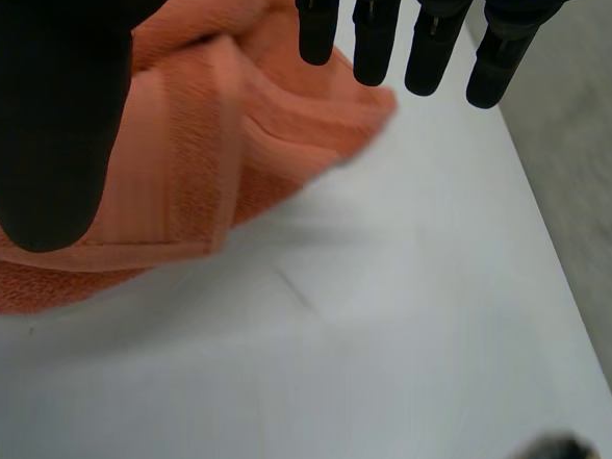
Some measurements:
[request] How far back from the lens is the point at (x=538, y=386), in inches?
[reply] 16.4 inches
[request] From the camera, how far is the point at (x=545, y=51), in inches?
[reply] 24.1 inches
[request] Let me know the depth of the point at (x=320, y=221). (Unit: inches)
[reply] 11.4 inches
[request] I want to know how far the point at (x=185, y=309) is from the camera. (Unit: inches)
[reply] 8.0 inches
